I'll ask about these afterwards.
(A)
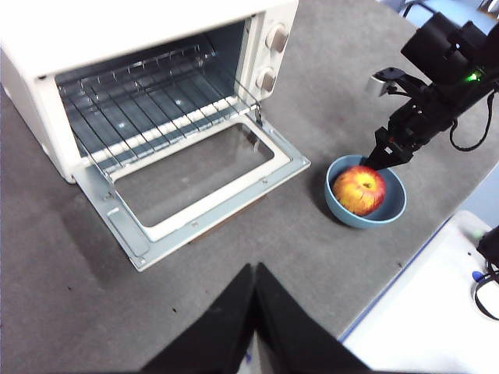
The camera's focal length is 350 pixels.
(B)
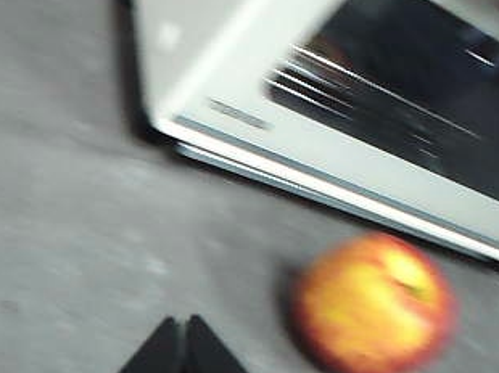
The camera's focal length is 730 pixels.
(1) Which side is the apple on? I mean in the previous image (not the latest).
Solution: Right.
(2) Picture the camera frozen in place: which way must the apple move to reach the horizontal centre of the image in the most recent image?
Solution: Left.
